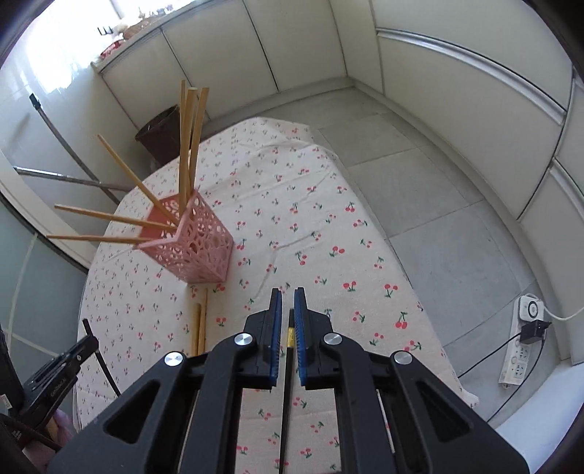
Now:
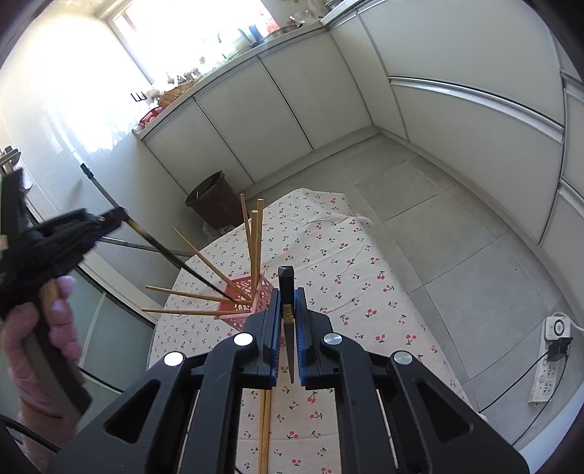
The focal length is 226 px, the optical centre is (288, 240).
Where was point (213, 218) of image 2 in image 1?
[162, 154]
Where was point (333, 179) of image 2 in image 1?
[296, 121]
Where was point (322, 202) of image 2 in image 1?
[282, 130]
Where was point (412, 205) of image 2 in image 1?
[380, 155]
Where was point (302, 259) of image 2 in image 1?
[251, 184]
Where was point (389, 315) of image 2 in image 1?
[361, 256]
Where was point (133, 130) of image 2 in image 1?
[92, 63]
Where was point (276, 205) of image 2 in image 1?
[229, 131]
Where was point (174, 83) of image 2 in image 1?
[144, 17]
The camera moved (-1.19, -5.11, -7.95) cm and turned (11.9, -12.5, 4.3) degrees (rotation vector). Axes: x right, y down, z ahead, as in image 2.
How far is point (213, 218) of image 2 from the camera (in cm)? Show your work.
In image 1: (162, 154)
Lens distortion: too large to triangulate
Depth ≈ 113.8 cm
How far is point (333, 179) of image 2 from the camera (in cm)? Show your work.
In image 1: (296, 121)
Lens distortion: too large to triangulate
Depth ≈ 111.3 cm
